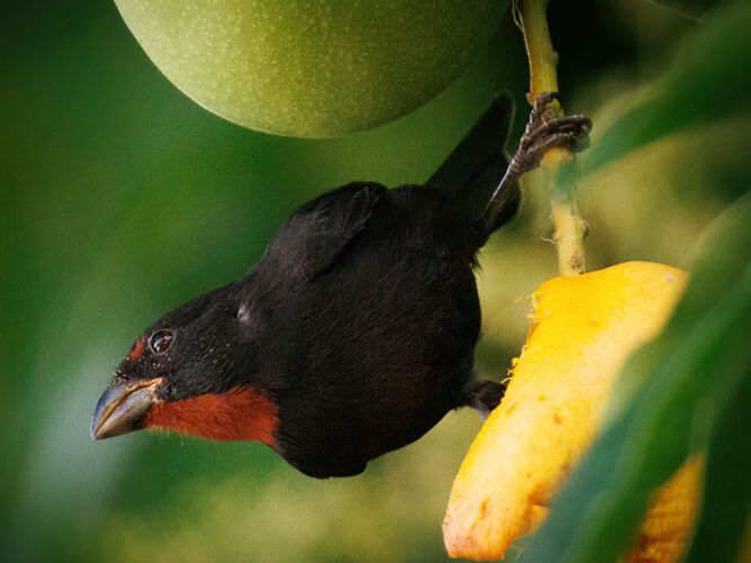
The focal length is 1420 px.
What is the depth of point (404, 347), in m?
0.25
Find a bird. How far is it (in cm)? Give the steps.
Pixel: (343, 314)
Endpoints: (94, 437), (588, 127)
Size in the image = √((588 - 94)² + (437 - 127)²) = 583 px
True size ≈ 10.5 cm
Depth = focal length × true size / size in the image = 1420 × 10.5 / 583 = 25.6 cm
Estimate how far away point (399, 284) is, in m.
0.26
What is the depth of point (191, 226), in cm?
28.3
